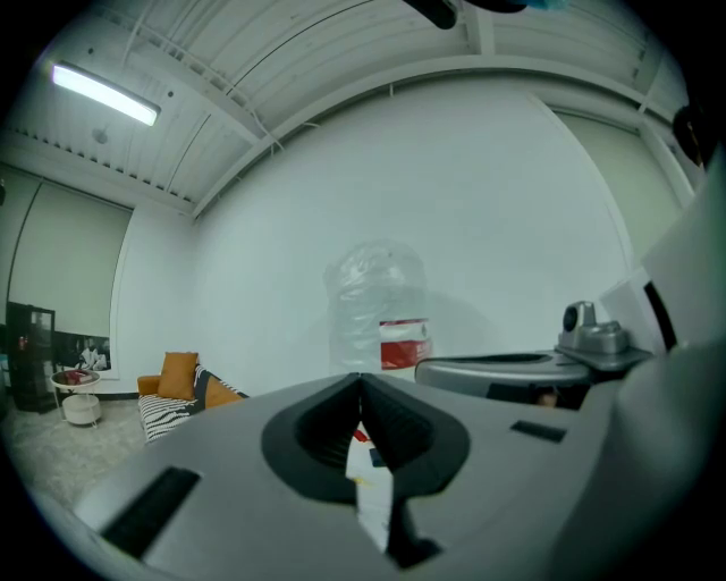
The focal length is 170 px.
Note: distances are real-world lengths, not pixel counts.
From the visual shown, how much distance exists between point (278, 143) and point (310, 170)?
68.9cm

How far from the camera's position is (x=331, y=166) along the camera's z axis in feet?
3.00

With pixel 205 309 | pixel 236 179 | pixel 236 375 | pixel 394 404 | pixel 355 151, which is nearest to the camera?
pixel 394 404

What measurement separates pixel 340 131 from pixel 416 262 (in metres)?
1.24

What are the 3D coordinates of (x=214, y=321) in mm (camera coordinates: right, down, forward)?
(-1310, 281, 1238)

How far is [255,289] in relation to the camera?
1018 mm

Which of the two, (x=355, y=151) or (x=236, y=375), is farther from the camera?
(x=236, y=375)

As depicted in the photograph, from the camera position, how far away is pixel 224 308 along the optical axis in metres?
1.19

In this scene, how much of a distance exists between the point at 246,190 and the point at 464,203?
6.169 ft

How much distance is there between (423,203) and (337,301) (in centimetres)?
55.7

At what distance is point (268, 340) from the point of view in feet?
2.94

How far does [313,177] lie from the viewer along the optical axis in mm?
964

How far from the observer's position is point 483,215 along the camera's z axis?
0.54 meters

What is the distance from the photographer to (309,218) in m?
0.91

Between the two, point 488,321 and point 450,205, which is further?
point 450,205

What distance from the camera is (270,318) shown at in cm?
91.3

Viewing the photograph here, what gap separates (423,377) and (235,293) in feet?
4.72

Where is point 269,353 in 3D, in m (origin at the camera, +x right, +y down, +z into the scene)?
(-0.530, 0.362, 0.878)

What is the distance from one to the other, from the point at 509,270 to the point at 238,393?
1604 mm

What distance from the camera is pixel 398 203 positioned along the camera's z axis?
0.69 metres

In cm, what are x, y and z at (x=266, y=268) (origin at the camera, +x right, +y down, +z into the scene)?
(-61.2, -14.0, 100.4)

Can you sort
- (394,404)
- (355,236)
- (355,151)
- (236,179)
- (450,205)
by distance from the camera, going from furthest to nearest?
1. (236,179)
2. (355,151)
3. (355,236)
4. (450,205)
5. (394,404)

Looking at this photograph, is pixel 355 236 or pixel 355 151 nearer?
pixel 355 236
